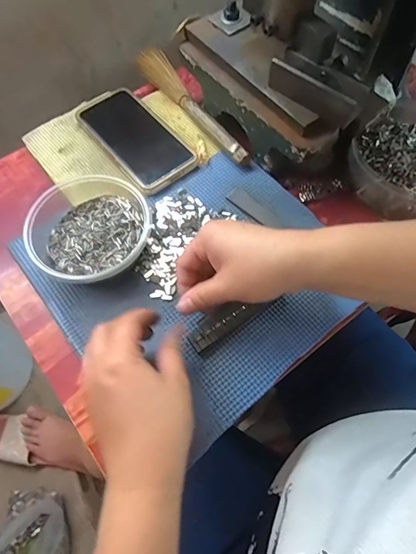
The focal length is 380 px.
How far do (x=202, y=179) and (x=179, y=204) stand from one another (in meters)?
0.048

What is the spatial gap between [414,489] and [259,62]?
1.313 ft

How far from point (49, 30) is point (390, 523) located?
71.6 centimetres

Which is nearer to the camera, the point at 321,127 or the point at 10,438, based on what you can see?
the point at 321,127

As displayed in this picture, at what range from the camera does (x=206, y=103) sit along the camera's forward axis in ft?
1.477

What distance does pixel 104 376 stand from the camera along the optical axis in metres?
0.251

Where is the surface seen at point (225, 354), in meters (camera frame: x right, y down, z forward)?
(0.016, 0.071, 0.345)

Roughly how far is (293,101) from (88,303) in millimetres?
281

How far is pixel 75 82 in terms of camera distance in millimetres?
625

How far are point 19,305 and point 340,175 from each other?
1.206ft

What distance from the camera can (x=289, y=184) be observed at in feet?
1.415

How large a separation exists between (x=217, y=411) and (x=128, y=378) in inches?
4.08

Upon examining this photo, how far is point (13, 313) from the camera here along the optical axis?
1.206 ft

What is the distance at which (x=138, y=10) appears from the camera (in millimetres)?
580

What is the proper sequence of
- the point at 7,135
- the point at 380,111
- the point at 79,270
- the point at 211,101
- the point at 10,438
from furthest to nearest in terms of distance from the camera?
the point at 10,438 → the point at 7,135 → the point at 211,101 → the point at 380,111 → the point at 79,270

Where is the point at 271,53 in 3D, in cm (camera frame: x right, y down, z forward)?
(6.7, -23.6, 40.1)

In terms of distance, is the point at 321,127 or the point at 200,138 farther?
the point at 200,138

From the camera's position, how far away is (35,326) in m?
0.364

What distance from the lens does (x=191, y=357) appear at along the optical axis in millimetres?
339

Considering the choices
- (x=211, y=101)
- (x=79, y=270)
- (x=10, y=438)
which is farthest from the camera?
(x=10, y=438)

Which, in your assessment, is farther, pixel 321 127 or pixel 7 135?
pixel 7 135

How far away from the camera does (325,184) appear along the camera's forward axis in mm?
426

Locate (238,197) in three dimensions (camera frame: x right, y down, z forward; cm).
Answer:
(3.4, -8.7, 41.5)
